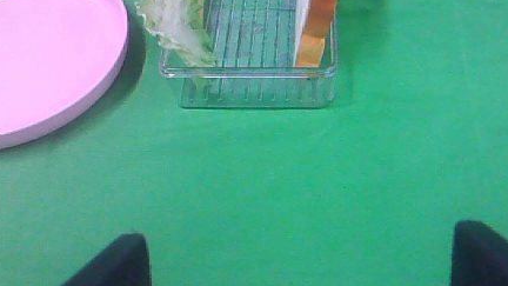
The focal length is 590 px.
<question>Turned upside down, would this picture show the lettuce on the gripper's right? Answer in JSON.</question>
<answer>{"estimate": "yes"}</answer>
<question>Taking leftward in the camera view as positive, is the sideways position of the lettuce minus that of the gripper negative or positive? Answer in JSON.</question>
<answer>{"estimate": "positive"}</answer>
